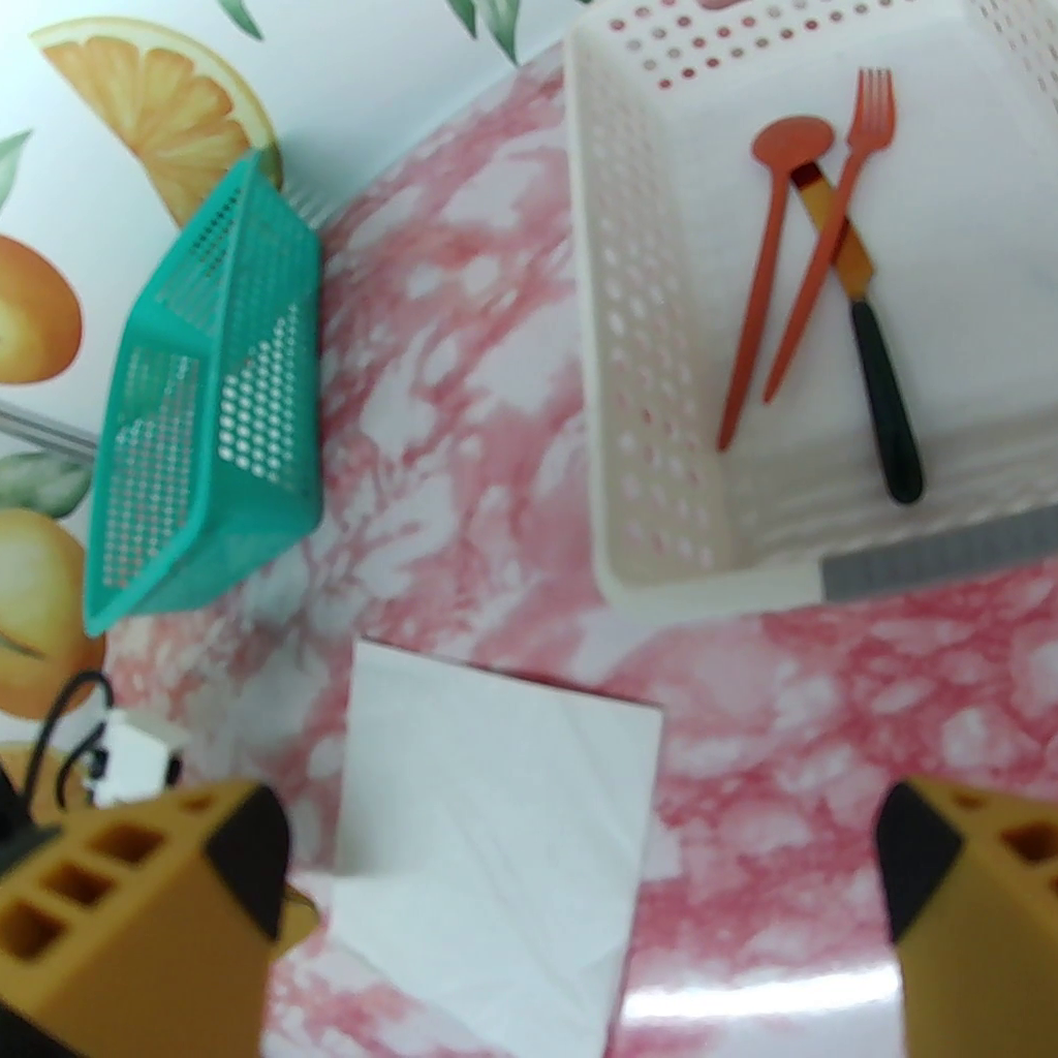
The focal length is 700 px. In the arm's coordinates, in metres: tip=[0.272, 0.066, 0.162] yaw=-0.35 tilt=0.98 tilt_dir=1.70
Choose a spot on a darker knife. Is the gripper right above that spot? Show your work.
Darker knife: at (883, 402)
Spot straight below the gripper: (850, 765)
Gap right in the picture ≈ 0.030 m
Gap up in the picture ≈ 0.125 m
Picture right, in the arm's axes = (cos(yaw), sin(yaw)) = (cos(-0.35), sin(-0.35)) = (0.939, -0.343)
Picture up, in the arm's axes = (-sin(yaw), cos(yaw)) = (0.343, 0.939)
Move = gap right × picture right + gap up × picture up = 0.030 × (0.939, -0.343) + 0.125 × (0.343, 0.939) = (0.071, 0.107) m
Target = tip + move = (0.272, 0.066) + (0.071, 0.107) = (0.343, 0.173) m
Distance to move = √(0.071² + 0.107²) = 0.128 m
Lined up (within 0.02 m)? 0.128 ≥ 0.02, so no
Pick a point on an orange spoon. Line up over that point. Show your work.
Orange spoon: at (764, 291)
Spot straight below the gripper: (850, 765)
Gap right in the picture ≈ -0.010 m
Gap up in the picture ≈ 0.192 m
Picture right, in the arm's axes = (cos(yaw), sin(yaw)) = (cos(-0.35), sin(-0.35)) = (0.939, -0.343)
Picture up, in the arm's axes = (-sin(yaw), cos(yaw)) = (0.343, 0.939)
Move = gap right × picture right + gap up × picture up = -0.010 × (0.939, -0.343) + 0.192 × (0.343, 0.939) = (0.056, 0.184) m
Target = tip + move = (0.272, 0.066) + (0.056, 0.184) = (0.328, 0.250) m
Distance to move = √(0.056² + 0.184²) = 0.192 m
Lined up to begin with (within 0.02 m)? 0.192 ≥ 0.02, so no
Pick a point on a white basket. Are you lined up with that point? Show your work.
White basket: at (603, 361)
Spot straight below the gripper: (850, 765)
Gap right in the picture ≈ -0.047 m
Gap up in the picture ≈ 0.133 m
Picture right, in the arm's axes = (cos(yaw), sin(yaw)) = (cos(-0.35), sin(-0.35)) = (0.939, -0.343)
Picture up, in the arm's axes = (-sin(yaw), cos(yaw)) = (0.343, 0.939)
Move = gap right × picture right + gap up × picture up = -0.047 × (0.939, -0.343) + 0.133 × (0.343, 0.939) = (0.001, 0.141) m
Target = tip + move = (0.272, 0.066) + (0.001, 0.141) = (0.273, 0.207) m
Distance to move = √(0.001² + 0.141²) = 0.141 m
Lined up (within 0.02 m)? 0.141 ≥ 0.02, so no
